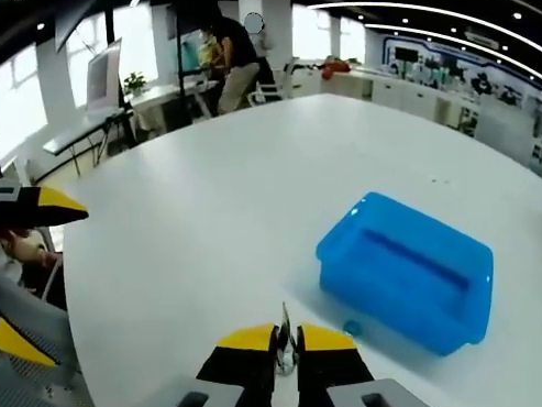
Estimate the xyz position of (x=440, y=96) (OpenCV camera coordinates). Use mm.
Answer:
(1704, -1124, 1723)

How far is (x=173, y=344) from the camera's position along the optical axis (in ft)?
0.555

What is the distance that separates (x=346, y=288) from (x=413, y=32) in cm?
660.5

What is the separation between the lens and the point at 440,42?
3313 mm

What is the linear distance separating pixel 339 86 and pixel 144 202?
117.60 inches

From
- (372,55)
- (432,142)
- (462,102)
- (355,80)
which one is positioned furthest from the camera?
(372,55)

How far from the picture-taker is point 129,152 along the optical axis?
56.6 cm

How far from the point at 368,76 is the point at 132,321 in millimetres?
2939

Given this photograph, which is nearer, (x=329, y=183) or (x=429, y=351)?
(x=429, y=351)

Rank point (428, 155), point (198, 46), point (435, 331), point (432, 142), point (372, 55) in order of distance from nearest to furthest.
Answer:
point (435, 331) < point (428, 155) < point (432, 142) < point (198, 46) < point (372, 55)

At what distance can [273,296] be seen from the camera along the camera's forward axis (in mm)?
212

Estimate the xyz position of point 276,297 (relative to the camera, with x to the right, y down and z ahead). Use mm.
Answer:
(4, 90, 211)

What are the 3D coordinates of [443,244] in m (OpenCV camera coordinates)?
(0.189, 0.045, 0.202)

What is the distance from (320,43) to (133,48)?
13.548 feet

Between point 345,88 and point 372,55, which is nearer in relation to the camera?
point 345,88

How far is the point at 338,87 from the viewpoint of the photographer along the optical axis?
268.5 cm

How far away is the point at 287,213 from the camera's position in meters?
0.312

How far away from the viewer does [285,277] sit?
0.751 ft

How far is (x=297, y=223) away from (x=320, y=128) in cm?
39.6

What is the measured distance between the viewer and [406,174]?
0.390m

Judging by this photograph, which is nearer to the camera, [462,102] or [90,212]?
[90,212]

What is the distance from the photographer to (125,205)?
0.353m

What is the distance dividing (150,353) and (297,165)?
37.1 cm
